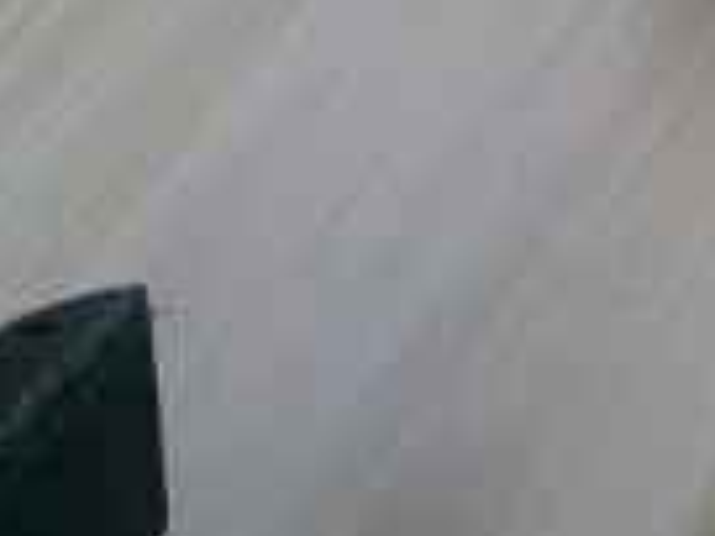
[request] depth of the surface at (123, 402)
Measure in mm. Tell me briefly.
[reply] About 90 millimetres from the camera.
[request] How far is the surface at (176, 444) from me, looking through this camera? Measure in mm. Tell me briefly.
[reply] I'd estimate 141 millimetres.
[request] Are the camera and the surface at (570, 165) separated by more than 110 millimetres?
[reply] yes
[request] Less than 300 millimetres from the camera: is that where the surface at (549, 149) is?
[reply] yes
[request] How far from the camera would you say the surface at (318, 2) is? Measure in mm. Tell me briefly.
[reply] 173 millimetres.
[request] Could you estimate how far the surface at (575, 76) is from the camera? Measure in mm. Tell me briefly.
[reply] About 163 millimetres from the camera.
[request] How far apart, point to point, are the surface at (575, 76) and the surface at (318, 2)? Measure in mm. Tell me briefly.
[reply] My estimate is 40 millimetres.
[request] Distance of the surface at (76, 275) from the lens? Measure in mm. Tell me briefly.
[reply] Somewhere near 153 millimetres.
